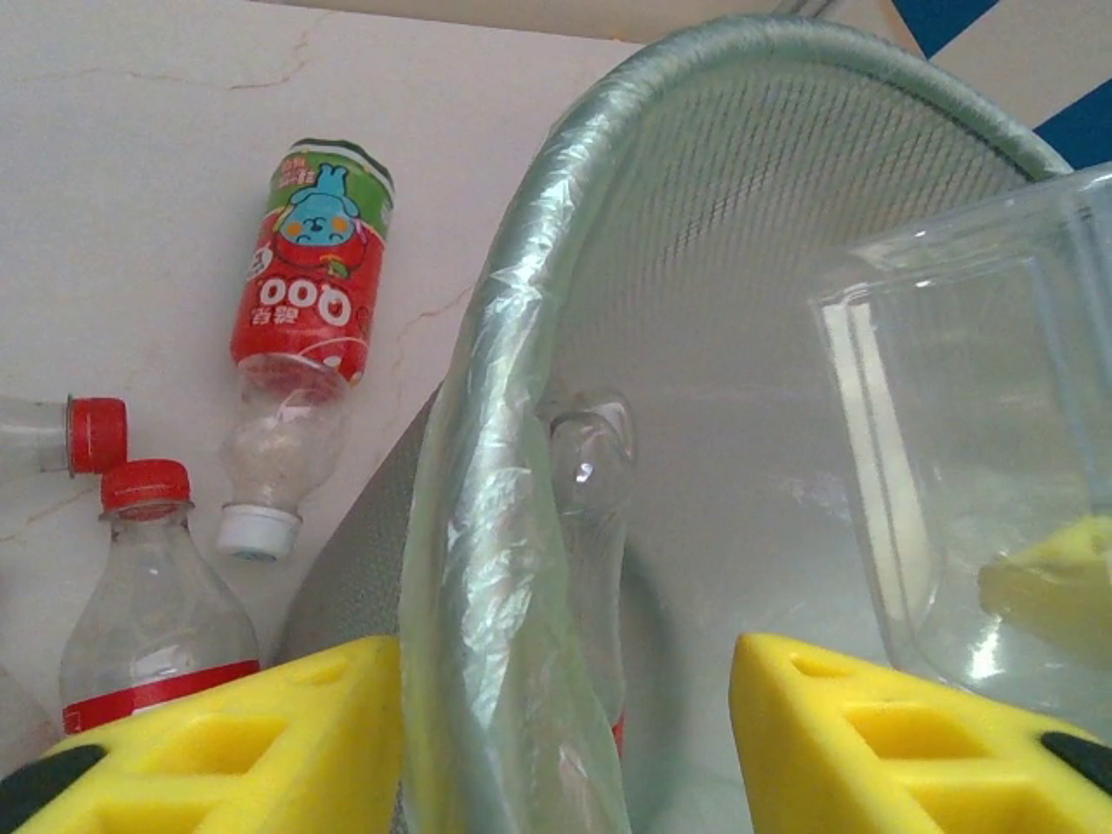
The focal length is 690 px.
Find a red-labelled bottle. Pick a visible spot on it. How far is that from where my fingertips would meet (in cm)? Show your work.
Where the fingertips would meet: at (568, 670), depth ≈ 9.4 cm
Red-labelled bottle: at (306, 308), depth ≈ 30.0 cm
Ahead = object depth - fingertip depth = 30.0 - 9.4 = 20.6 cm
Right of the fingertips ≈ -11.2 cm
Down from the fingertips ≈ -8.2 cm
Distance = √(ahead² + right² + down²) = √(20.6² + (-11.2)² + (-8.2)²) = 24.8 cm
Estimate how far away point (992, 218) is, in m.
0.189
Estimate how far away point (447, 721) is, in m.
0.069
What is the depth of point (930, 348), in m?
0.213
